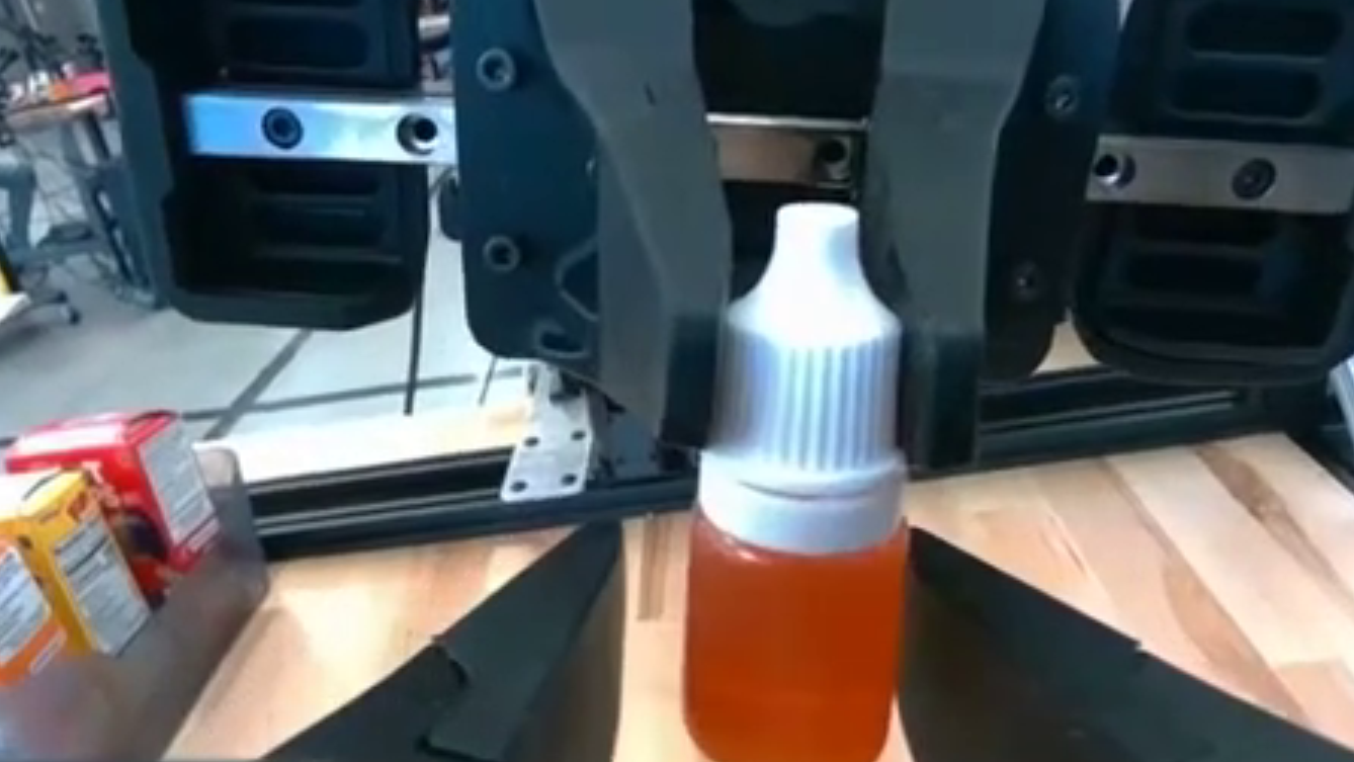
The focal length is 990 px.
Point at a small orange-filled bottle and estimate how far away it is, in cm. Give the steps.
Pixel: (793, 623)
Opposite edges: (699, 491), (899, 503)
Size in the image = √((899 − 699)² + (503 − 491)²) = 200 px
Physical size ≈ 1.5 cm
Distance from the camera = focal length × physical size / size in the image = 990 × 1.5 / 200 = 7.4 cm
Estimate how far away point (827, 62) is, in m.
0.143
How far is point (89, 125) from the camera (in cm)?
401.6
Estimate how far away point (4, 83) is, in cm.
386.2
